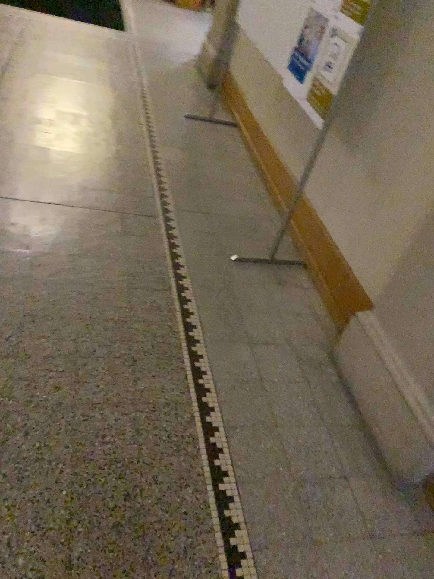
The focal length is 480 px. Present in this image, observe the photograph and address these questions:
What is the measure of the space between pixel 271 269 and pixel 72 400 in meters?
1.27

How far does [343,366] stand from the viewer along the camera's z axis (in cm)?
200

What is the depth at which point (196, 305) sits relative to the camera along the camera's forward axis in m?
2.12

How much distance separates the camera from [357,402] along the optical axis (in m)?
1.88

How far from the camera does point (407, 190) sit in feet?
6.29

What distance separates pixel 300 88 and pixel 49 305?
1.50 m

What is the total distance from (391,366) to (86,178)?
1907 millimetres

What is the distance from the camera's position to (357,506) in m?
1.56

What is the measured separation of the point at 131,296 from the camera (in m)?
2.06

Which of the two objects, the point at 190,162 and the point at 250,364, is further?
the point at 190,162

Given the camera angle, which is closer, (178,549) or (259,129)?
(178,549)

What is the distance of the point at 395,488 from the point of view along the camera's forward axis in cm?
164

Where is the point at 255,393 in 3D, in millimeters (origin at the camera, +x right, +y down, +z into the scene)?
(148, 417, 1812)

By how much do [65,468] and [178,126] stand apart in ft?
9.33

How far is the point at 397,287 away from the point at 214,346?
74 cm

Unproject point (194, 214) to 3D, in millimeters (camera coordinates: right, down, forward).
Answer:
(-124, -388, 2707)

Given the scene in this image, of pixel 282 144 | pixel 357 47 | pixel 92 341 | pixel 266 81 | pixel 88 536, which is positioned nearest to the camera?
pixel 88 536

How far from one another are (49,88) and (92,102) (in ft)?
1.10

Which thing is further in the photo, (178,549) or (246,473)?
(246,473)

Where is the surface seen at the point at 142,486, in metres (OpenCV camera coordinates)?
(-0.22, 0.60, 1.42)

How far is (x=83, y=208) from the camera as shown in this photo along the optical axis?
97.5 inches

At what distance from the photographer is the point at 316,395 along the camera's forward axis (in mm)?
1885

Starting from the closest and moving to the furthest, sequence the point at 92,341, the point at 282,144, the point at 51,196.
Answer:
the point at 92,341 → the point at 51,196 → the point at 282,144
